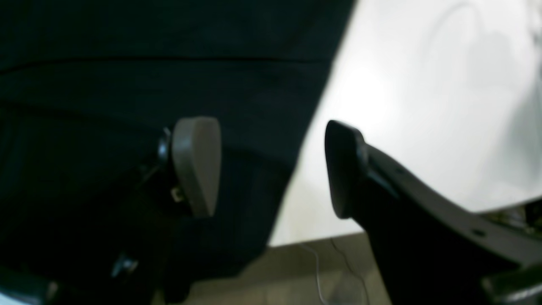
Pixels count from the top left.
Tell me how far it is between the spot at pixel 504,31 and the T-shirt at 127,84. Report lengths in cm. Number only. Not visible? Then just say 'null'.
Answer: 29.5
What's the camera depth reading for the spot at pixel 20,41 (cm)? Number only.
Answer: 13.9
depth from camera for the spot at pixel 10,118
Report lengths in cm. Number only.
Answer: 13.9
